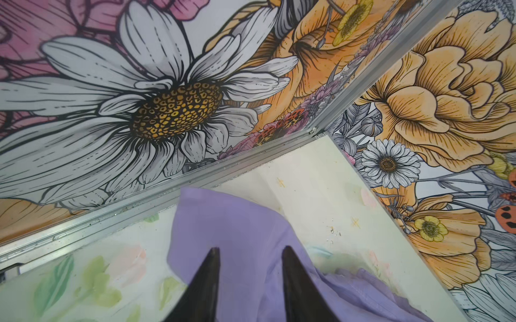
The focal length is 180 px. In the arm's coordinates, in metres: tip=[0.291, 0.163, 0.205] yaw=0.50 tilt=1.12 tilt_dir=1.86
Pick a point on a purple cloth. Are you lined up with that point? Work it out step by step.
Purple cloth: at (350, 292)
Going straight down, the gripper lands at: (190, 279)
Error right in the image ~ 0.234 m
Error up in the image ~ -0.015 m
Image right, in the arm's axes = (cos(yaw), sin(yaw)) = (cos(0.50), sin(0.50)) = (0.878, 0.479)
Image up, in the arm's axes = (-sin(yaw), cos(yaw)) = (-0.479, 0.878)
Move = error right * image right + error up * image up = 0.234 * (0.878, 0.479) + (-0.015) * (-0.479, 0.878) = (0.213, 0.099) m
Goal = tip + move = (0.291, 0.163) + (0.213, 0.099) = (0.504, 0.262) m
Length of the move = sqrt(0.213**2 + 0.099**2) = 0.235 m
Lined up (within 0.02 m)? 0.235 >= 0.02, so no
